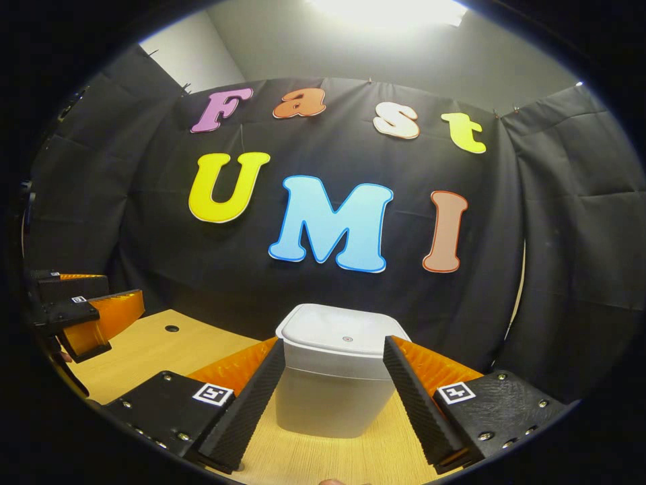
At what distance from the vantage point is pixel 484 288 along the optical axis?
58.6 centimetres

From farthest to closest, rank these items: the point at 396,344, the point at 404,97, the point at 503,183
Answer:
the point at 404,97
the point at 503,183
the point at 396,344

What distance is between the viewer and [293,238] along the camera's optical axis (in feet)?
2.032

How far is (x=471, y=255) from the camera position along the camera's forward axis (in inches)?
24.05

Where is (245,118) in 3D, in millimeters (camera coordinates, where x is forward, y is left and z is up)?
(718, 334, 590)

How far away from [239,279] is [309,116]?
2.364ft

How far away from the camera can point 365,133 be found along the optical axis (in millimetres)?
665

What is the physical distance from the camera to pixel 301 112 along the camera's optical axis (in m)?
0.701

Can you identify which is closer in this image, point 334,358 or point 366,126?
point 334,358

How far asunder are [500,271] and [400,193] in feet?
1.642

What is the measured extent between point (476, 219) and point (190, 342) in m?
1.064

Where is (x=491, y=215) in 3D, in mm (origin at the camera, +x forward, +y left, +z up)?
(597, -610, 117)

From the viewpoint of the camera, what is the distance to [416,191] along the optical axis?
0.622m

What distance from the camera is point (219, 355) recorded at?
49.6 cm

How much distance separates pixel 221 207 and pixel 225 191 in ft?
0.217

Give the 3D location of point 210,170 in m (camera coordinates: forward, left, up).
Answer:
(0.673, 0.419, 0.301)

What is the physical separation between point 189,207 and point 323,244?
0.517m

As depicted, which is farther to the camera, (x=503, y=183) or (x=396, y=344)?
(x=503, y=183)

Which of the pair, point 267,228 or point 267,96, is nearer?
point 267,228

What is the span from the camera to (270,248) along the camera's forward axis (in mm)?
625

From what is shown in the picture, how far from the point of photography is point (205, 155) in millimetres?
687

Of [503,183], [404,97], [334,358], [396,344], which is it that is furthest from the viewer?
[404,97]

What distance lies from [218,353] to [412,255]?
2.253 ft
